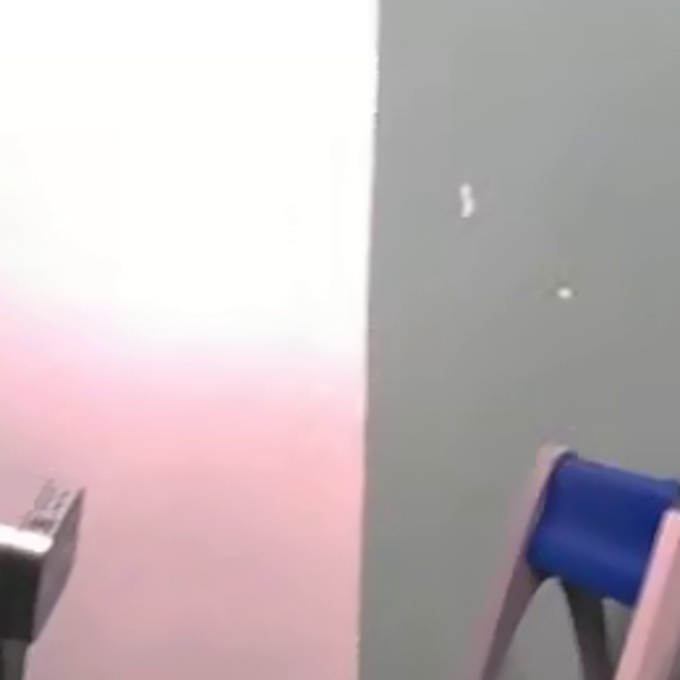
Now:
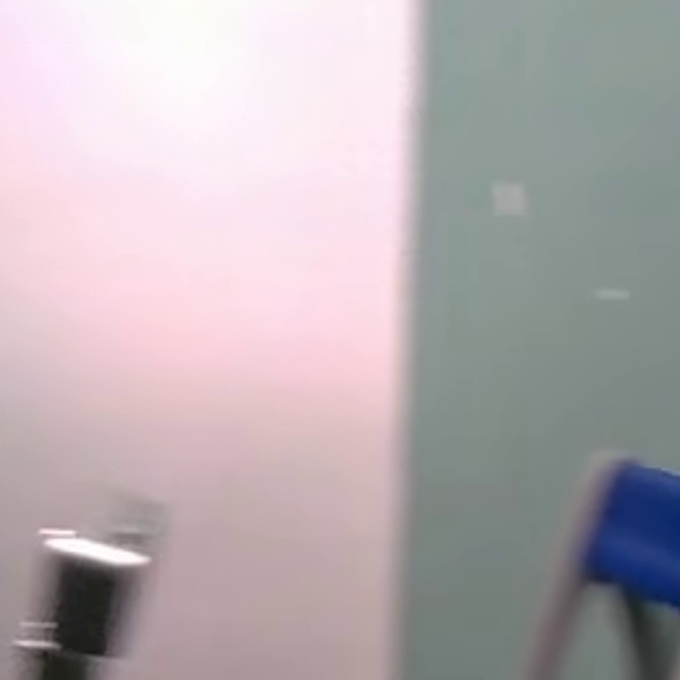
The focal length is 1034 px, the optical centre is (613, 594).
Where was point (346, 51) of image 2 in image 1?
[303, 48]
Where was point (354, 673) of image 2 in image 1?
[317, 674]
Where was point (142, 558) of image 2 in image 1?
[51, 541]
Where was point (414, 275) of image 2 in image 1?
[372, 274]
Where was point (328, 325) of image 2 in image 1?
[285, 323]
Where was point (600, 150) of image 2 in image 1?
[551, 148]
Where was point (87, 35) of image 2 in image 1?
[38, 29]
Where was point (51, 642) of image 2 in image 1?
out of view
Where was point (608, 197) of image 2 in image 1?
[559, 195]
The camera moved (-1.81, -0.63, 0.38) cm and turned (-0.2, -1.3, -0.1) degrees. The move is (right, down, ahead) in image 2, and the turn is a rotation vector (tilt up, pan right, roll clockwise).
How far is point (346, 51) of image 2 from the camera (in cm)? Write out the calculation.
In image 1: (303, 48)
Lens distortion: too large to triangulate
Estimated depth ≈ 96.8 cm
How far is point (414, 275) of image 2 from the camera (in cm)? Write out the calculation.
In image 1: (372, 274)
Lens distortion: small
Corrected for the turn = (372, 274) rotated by (0.2, 1.3, 0.1) degrees = (397, 271)
Shift in x = 397 - 414 = -17 px
Pixels from centre = 397 - 613 = -216 px
Depth = (focal length × move right - pixels from centre × move ahead) / shift = (1034 × (-1.81) - (-216) × 0.38) / (-17) = (-1871.54 - (-82.08)) / (-17) = -1789.46 / (-17) = 105.3 cm
